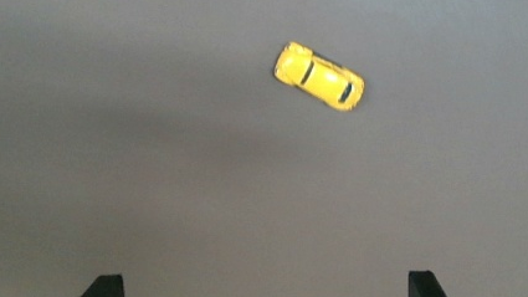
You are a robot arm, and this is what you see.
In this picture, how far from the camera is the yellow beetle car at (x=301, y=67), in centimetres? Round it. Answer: About 54 cm.
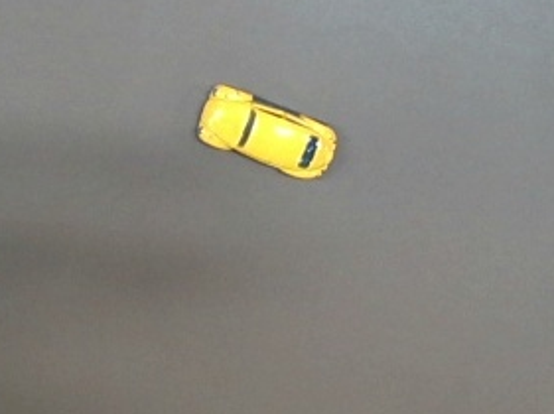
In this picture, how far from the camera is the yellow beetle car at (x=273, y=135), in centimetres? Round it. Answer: About 57 cm.
